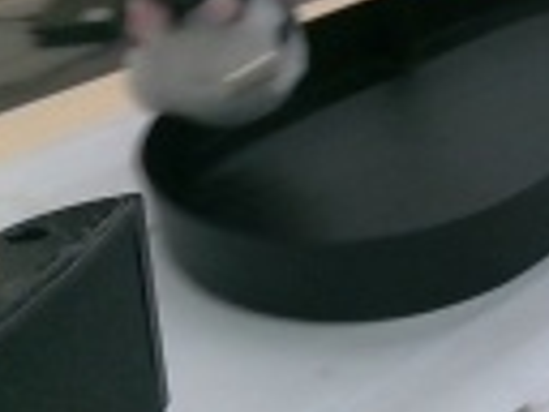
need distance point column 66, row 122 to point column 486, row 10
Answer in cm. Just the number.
20.5

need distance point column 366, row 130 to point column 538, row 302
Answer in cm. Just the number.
12.5

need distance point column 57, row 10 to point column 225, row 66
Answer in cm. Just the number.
213.5

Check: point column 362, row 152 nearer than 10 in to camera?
Nope.

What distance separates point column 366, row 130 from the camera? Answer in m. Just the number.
0.370

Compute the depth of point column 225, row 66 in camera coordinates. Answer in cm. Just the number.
30.6

